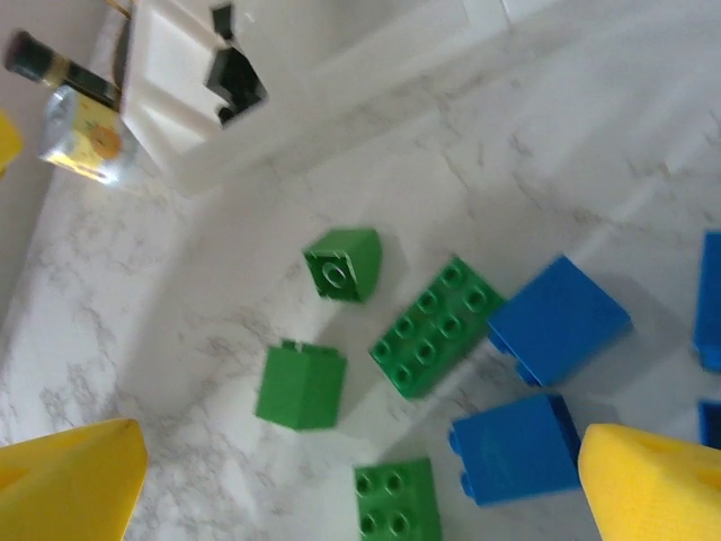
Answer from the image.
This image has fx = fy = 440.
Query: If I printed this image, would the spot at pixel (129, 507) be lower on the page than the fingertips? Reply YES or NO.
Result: YES
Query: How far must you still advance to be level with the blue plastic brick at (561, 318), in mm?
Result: 70
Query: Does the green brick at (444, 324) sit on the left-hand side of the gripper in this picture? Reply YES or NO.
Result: NO
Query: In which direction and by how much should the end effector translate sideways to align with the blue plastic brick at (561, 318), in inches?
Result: right 2.8
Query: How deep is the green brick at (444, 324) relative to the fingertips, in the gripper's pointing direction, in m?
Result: 0.099
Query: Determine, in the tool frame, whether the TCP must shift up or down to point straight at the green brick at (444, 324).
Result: down
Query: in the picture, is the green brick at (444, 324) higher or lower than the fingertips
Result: higher
